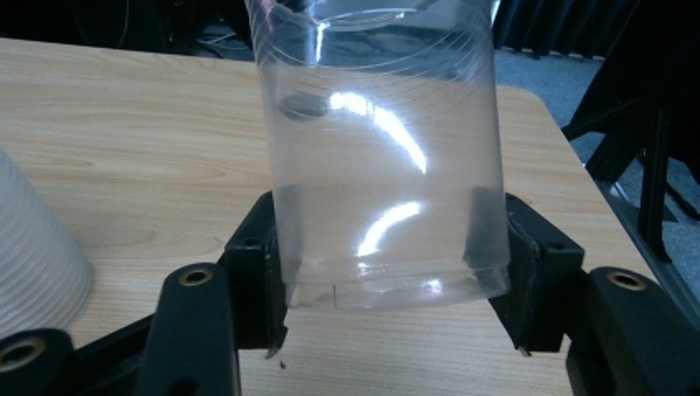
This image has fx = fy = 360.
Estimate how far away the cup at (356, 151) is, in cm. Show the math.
Physical size ≈ 4.8 cm
Endpoints: (272, 158), (499, 140)
Size in pixels = sqrt((499 - 272)^2 + (158 - 140)^2) = 228 px
Distance from the camera = focal length * physical size / size in pixels = 360 * 4.8 / 228 = 7.6 cm
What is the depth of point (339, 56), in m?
0.071
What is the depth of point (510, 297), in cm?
7.8
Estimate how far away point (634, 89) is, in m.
1.071
